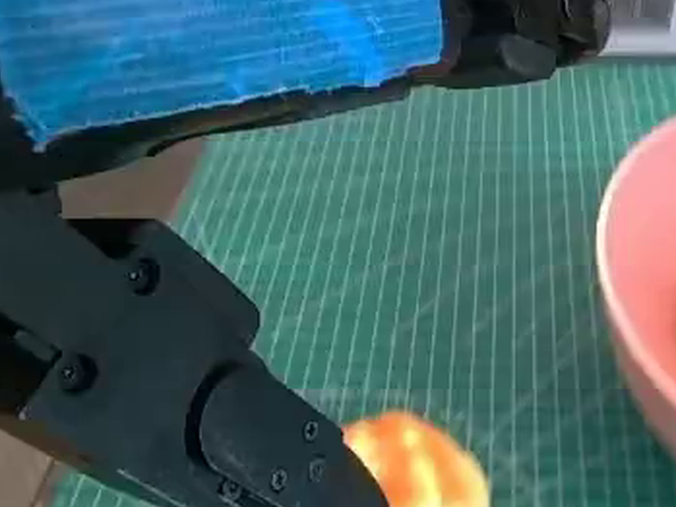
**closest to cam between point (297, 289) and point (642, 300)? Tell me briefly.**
Point (642, 300) is nearer.

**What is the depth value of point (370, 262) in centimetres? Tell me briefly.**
Looks like 40.5 cm.

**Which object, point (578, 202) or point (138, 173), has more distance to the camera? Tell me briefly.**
Point (138, 173) sits farther back.

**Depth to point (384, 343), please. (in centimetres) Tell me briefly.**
I'd estimate 37.0 cm.

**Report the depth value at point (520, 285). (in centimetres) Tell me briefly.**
Close to 38.0 cm.

